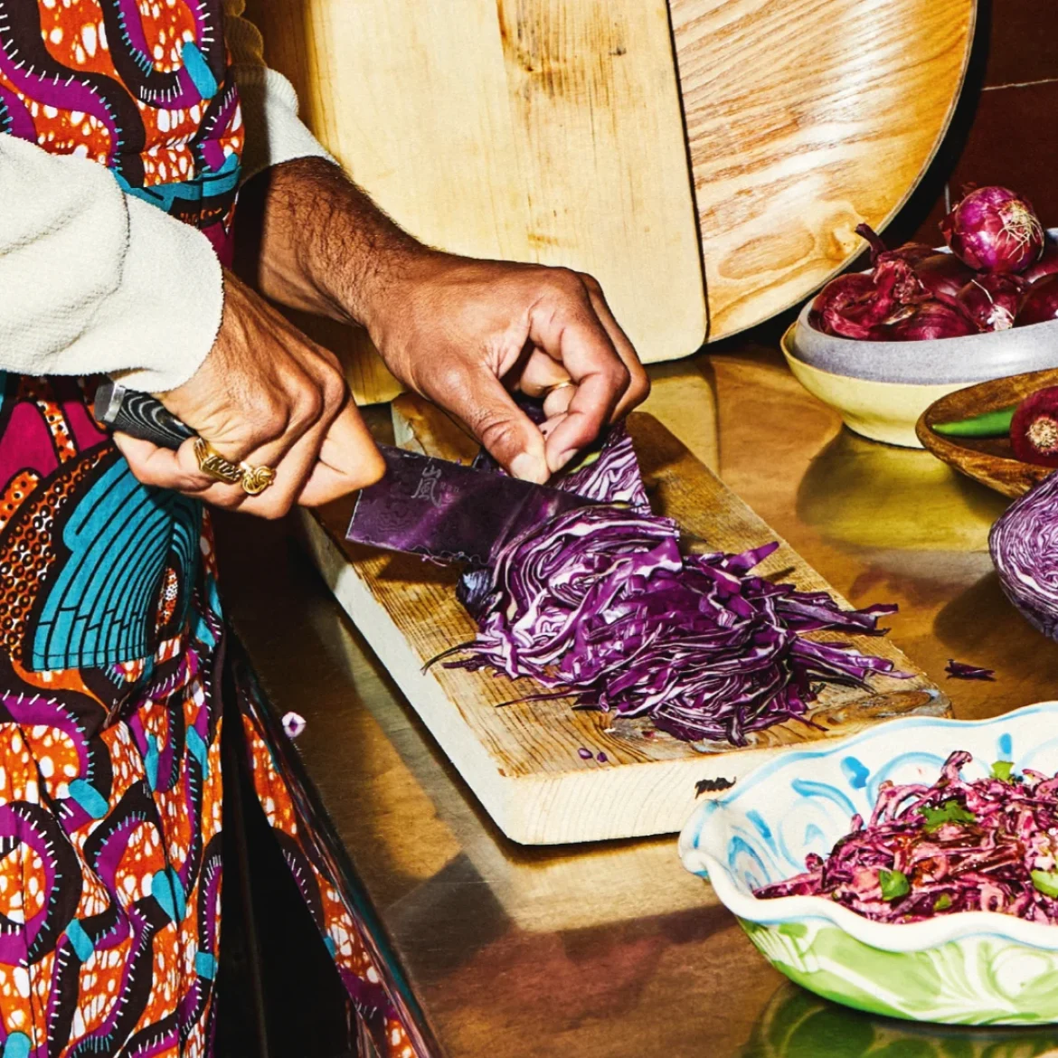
Input: I'd like to know the width of the knife.
Output: about 47 millimetres
Input: How much is the width of the green chili pepper near 978,424?
Output: about 11 millimetres
Input: What is the distance between the camera and the shredded red cabbage near 656,618?
Output: about 1031 millimetres
Input: real length of the knuckle ring near 231,470?
Output: about 34 millimetres
